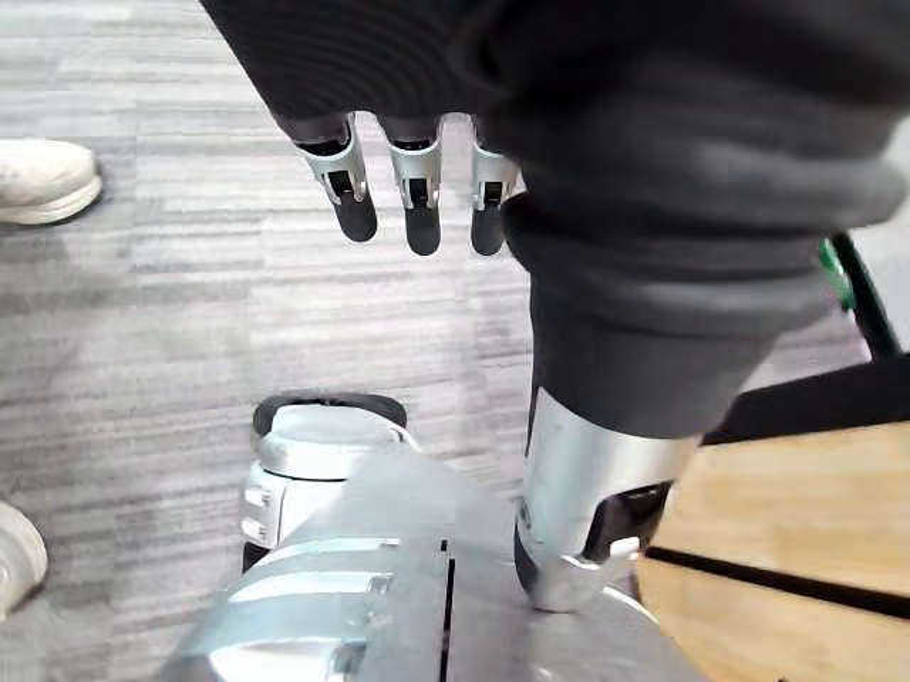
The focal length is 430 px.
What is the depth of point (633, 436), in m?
0.067
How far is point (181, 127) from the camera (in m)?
0.684
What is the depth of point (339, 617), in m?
0.124
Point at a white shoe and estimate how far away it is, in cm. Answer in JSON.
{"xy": [49, 176], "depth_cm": 59.1}
